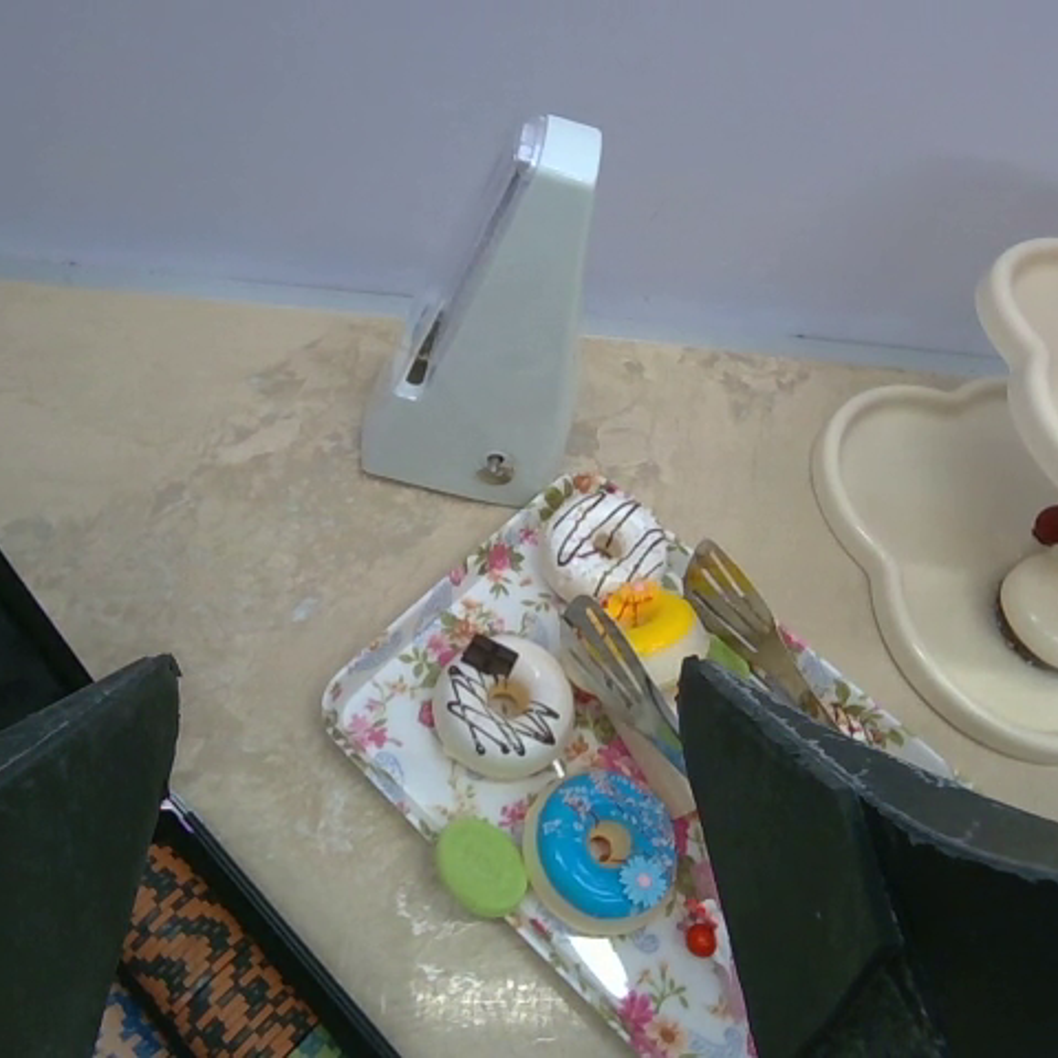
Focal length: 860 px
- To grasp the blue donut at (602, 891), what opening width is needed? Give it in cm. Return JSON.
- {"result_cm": 6}
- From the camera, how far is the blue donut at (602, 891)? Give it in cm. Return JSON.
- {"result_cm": 36}
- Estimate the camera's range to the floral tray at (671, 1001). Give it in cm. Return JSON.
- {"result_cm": 37}
